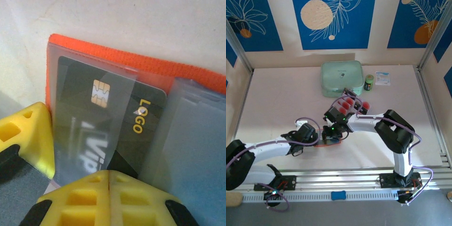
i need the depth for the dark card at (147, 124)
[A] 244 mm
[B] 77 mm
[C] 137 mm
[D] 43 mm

[B] 77 mm

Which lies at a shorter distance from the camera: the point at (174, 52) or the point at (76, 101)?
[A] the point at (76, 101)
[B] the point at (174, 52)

[B] the point at (174, 52)

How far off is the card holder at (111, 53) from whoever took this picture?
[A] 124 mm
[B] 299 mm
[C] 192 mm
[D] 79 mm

[D] 79 mm

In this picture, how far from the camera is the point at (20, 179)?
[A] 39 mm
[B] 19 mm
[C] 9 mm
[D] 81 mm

[D] 81 mm

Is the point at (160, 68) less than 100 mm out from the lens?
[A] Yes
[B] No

[A] Yes

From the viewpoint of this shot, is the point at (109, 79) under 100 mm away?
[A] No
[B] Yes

[B] Yes

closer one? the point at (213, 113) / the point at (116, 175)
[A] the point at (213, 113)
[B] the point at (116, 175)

[A] the point at (213, 113)

